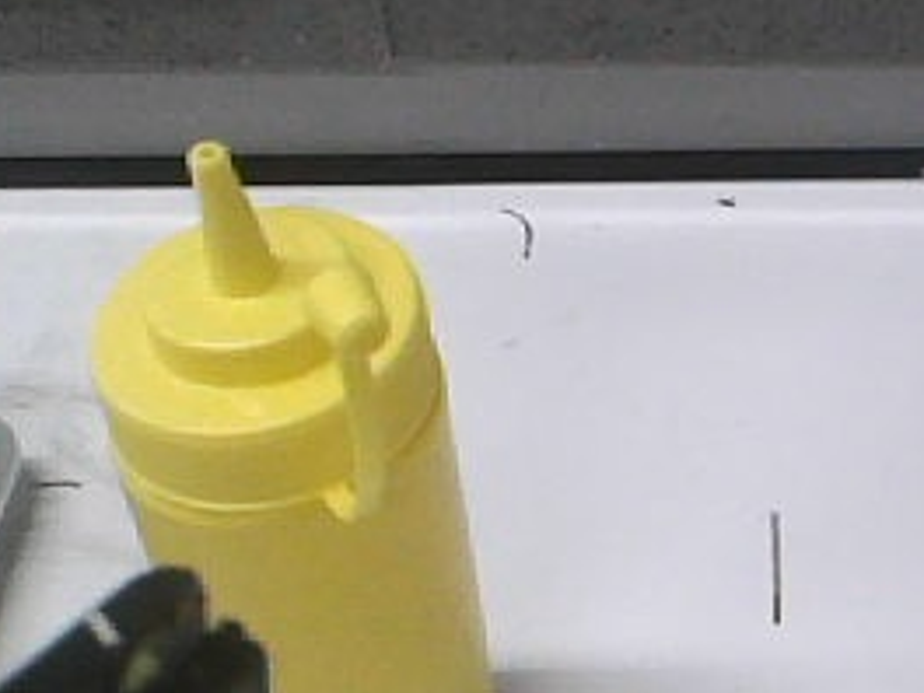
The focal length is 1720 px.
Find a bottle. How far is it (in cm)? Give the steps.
Pixel: (264, 355)
Edge pixels: (154, 559), (455, 480)
Span in the image = sqrt((455 - 154)^2 + (559 - 480)^2) = 311 px
Actual span: about 5.6 cm
Depth = focal length * actual span / span in the image = 1720 * 5.6 / 311 = 31.0 cm
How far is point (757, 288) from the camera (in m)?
0.553
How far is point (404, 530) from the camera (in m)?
0.324
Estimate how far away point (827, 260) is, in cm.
56.3
